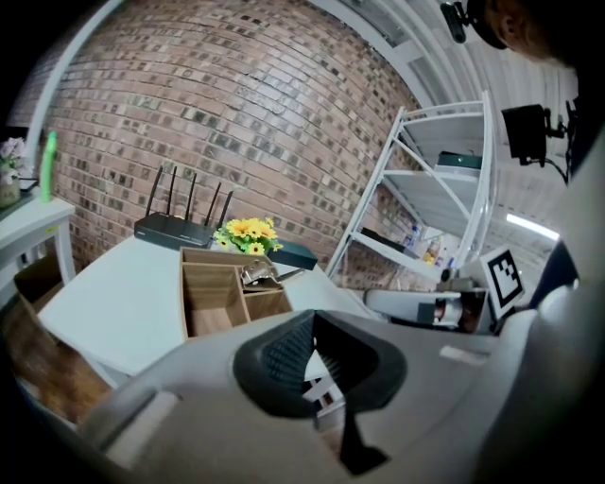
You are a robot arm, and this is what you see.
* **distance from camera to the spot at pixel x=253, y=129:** 49.9cm
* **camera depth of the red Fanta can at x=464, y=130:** can't see any red Fanta can
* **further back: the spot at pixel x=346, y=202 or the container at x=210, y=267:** the spot at pixel x=346, y=202
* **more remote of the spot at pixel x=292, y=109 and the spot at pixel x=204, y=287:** the spot at pixel x=292, y=109
